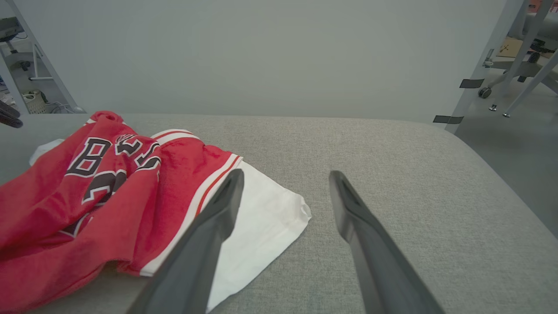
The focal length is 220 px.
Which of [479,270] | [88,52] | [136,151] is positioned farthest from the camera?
[88,52]

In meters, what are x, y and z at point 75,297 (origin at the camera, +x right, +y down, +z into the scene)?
(-0.163, 0.113, 0.162)

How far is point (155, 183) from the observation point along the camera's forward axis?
0.206m

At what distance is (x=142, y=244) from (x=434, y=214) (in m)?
0.282

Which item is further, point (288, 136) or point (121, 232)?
point (288, 136)

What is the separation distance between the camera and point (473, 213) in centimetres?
22.3

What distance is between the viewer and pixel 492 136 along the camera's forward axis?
3.285 ft

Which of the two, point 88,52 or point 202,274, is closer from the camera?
point 202,274

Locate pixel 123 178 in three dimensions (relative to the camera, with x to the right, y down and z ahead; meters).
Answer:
(-0.154, 0.021, 0.209)

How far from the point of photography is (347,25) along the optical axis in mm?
434

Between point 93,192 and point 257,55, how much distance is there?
43.7 cm

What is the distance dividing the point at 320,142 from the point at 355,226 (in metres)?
0.254

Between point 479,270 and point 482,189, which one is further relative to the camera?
point 482,189

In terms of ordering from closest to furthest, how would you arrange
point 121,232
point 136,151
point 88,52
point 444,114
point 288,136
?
point 121,232 → point 136,151 → point 288,136 → point 444,114 → point 88,52

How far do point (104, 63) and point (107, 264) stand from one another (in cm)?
66.4

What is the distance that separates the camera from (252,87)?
566 millimetres

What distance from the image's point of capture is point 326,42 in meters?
0.464

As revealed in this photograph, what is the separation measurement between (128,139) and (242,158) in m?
0.132

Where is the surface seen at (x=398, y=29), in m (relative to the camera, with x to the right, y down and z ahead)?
(0.243, -0.257, 0.423)

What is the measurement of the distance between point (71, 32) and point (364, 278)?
2.841 feet

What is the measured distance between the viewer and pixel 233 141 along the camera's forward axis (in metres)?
0.327

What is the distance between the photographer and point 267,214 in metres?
0.214

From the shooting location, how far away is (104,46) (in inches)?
22.32
